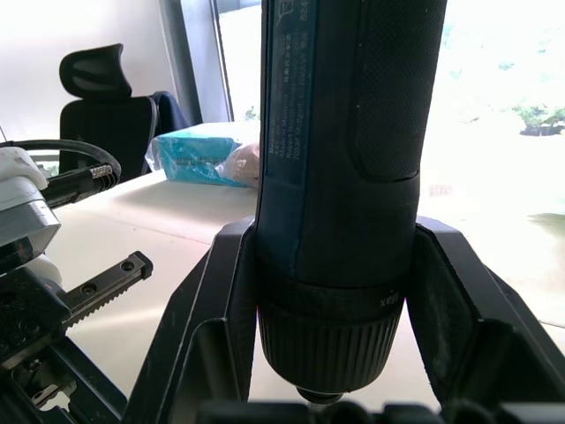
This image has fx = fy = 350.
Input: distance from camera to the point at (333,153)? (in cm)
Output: 6.5 centimeters.
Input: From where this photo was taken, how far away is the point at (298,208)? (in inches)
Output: 2.8 inches.
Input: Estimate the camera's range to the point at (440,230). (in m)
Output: 0.077 meters.
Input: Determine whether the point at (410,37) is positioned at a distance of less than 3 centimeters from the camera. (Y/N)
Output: N.
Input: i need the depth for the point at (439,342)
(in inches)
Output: 2.7 inches.
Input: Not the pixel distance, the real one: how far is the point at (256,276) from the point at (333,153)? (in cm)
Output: 3.7 centimeters.
